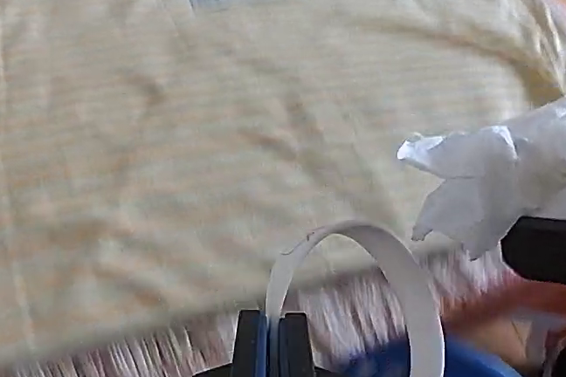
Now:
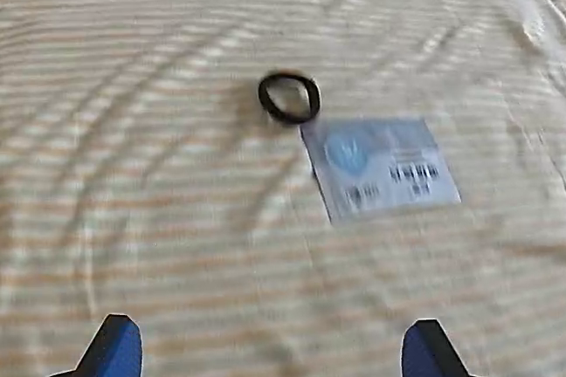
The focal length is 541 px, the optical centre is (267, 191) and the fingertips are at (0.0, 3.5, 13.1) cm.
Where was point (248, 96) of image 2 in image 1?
out of view
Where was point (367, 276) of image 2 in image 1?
[223, 39]
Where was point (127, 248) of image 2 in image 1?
[29, 35]
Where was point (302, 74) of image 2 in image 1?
out of view
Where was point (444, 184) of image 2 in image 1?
out of view
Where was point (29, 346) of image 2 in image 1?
out of view
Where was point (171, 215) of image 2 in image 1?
[66, 14]
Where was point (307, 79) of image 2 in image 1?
out of view
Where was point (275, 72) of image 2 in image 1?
out of view
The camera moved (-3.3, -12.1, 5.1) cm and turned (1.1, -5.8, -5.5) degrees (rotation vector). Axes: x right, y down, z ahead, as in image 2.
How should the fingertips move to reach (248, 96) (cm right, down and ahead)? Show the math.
Match in image 1: out of view, so can't triangulate
Depth by eye ≈ 30.4 cm
Right of the camera = (x − centre x) × depth / focal length = (248 − 267) × 30.4 / 541 = -1.1 cm
Down from the camera = (y − centre y) × depth / focal length = (96 − 191) × 30.4 / 541 = -5.3 cm
Offset = (right, down, depth) − fingertips = (-1.1, -5.3, 30.4) − (0.0, 3.5, 13.1) = (-1.1, -8.8, 17.3) cm
Would the fingertips close on that exact spot? no
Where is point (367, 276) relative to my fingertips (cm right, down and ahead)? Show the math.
Match in image 1: (223, 39)
Lens distortion: small
With the camera's turn undone = (223, 39) rotated by (-1.1, 5.8, 5.5) degrees = (292, 50)
Parallax in y = 50 − 276 = -226 px
Pixels from centre = 50 − 191 = -141 px
Depth = (focal length × move down − pixels from centre × move ahead) / parallax = (541 × (-12.1) − (-141) × 5.1) / (-226) = (-6546.1 − (-719.1)) / (-226) = -5827 / (-226) = 25.8 cm
Right of the camera = (x − centre x) × depth / focal length = (367 − 267) × 25.8 / 541 = 4.8 cm
Down from the camera = (y − centre y) × depth / focal length = (276 − 191) × 25.8 / 541 = 4.1 cm
Offset = (right, down, depth) − fingertips = (4.8, 4.1, 25.8) − (0.0, 3.5, 13.1) = (4.8, 0.6, 12.7) cm
Would the fingertips close on that exact spot? no
